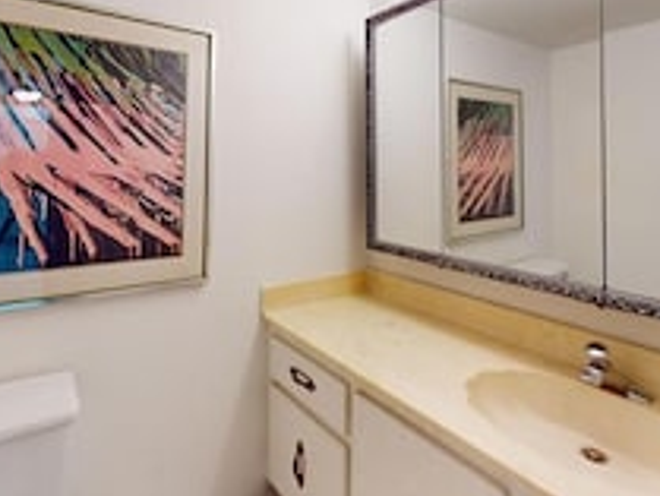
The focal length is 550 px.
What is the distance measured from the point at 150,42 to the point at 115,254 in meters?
0.58

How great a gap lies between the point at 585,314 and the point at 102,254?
122cm

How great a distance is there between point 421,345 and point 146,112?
98 centimetres

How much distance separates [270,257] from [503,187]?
75 cm

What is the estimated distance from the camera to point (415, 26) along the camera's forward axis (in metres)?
1.68

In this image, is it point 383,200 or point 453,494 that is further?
point 383,200

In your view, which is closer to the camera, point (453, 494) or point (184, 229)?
point (453, 494)

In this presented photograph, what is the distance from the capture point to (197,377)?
5.51 ft

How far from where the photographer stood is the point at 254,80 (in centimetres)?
163

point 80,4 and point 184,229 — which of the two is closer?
point 80,4

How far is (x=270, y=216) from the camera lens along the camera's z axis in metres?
1.74

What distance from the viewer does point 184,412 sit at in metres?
1.68

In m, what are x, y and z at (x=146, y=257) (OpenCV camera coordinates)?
(-0.52, 0.00, 1.50)

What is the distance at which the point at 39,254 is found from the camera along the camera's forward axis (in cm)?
134

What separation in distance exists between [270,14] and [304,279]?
0.88 meters

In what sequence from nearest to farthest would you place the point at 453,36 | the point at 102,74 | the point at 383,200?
the point at 102,74
the point at 453,36
the point at 383,200

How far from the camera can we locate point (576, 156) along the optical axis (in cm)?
133

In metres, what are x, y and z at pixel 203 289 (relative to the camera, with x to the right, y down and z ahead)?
(-0.39, 0.09, 1.65)

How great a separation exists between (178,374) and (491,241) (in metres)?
0.97

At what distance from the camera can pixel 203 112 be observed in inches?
60.1

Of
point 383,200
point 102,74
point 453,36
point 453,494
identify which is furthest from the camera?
point 383,200

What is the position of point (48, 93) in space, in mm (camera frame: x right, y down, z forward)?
(-704, -401, 1270)

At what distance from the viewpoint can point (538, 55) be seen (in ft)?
4.54
